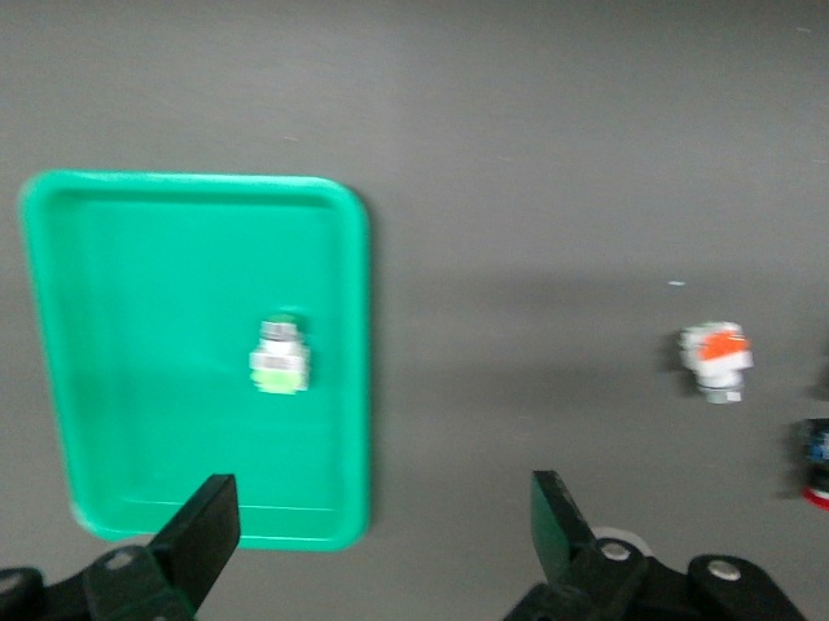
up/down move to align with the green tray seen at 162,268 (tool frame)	0.080 metres up
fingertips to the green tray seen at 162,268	0.341 metres
